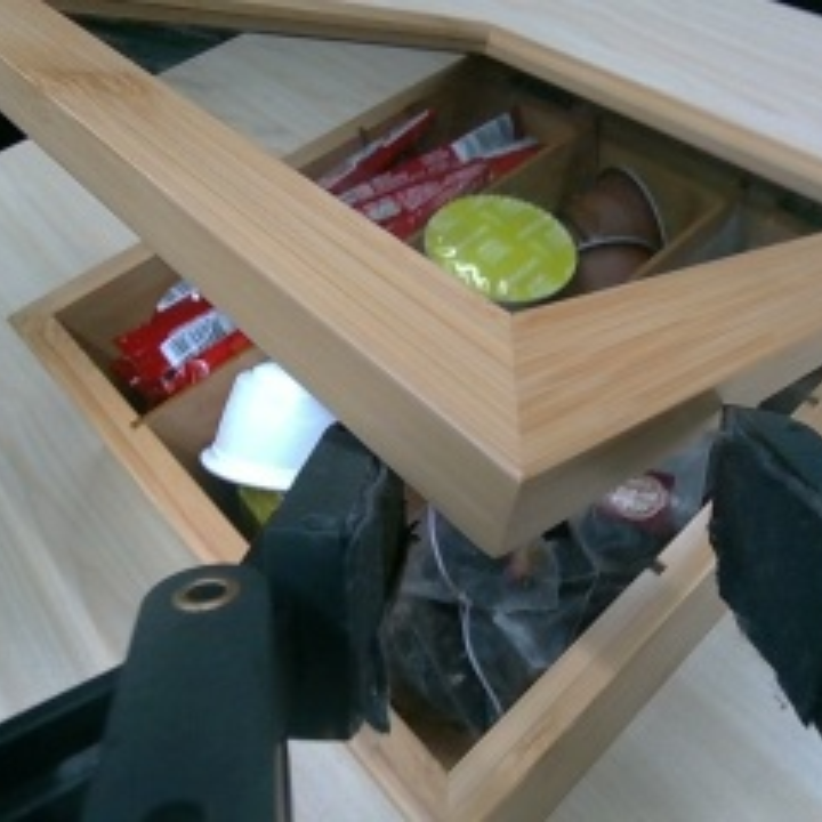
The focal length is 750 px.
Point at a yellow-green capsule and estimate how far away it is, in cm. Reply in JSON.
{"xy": [501, 248], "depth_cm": 25.5}
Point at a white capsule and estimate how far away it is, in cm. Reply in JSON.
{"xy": [265, 422], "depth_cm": 21.7}
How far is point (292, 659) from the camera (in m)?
0.070
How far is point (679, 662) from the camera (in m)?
0.238
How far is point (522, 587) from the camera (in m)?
0.209
